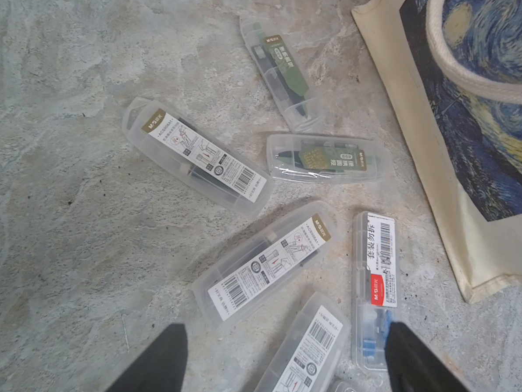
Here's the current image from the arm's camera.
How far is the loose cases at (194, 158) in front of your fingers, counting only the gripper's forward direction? 6.9 in.
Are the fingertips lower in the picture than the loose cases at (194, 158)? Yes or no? Yes.
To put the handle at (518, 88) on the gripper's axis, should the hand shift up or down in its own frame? Up.
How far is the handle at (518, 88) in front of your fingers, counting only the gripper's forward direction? 4.6 in.
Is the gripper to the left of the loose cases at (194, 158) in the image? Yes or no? No.
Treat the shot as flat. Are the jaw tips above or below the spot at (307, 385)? Above.
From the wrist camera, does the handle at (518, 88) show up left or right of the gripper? Right.
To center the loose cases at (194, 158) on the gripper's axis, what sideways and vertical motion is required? Left 3.3 in, down 1.0 in.
